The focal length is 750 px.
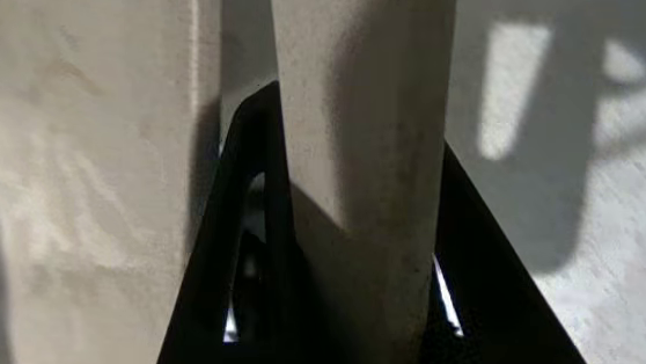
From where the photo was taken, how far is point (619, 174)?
33.5 centimetres

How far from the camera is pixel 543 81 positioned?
327 mm

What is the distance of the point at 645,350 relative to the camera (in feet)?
1.174

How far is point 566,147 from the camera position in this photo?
335mm

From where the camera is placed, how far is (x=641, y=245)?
0.344 m

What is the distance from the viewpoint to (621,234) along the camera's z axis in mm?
344

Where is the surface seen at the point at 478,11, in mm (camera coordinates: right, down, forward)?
(66, -74, 321)

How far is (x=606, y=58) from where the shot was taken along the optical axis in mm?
320

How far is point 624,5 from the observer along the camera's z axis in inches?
12.31

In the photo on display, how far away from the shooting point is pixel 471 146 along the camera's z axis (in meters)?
0.338
